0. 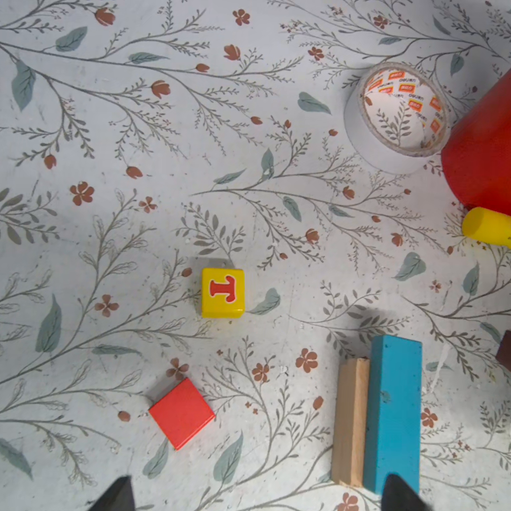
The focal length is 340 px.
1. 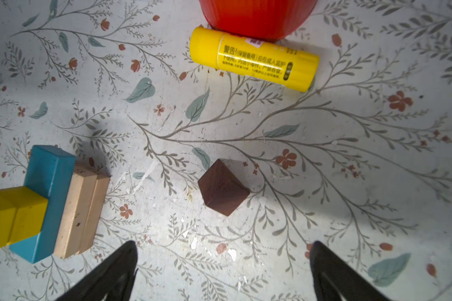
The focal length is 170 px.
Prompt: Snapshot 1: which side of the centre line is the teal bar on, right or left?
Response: left

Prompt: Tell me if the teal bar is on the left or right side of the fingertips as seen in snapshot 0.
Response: right

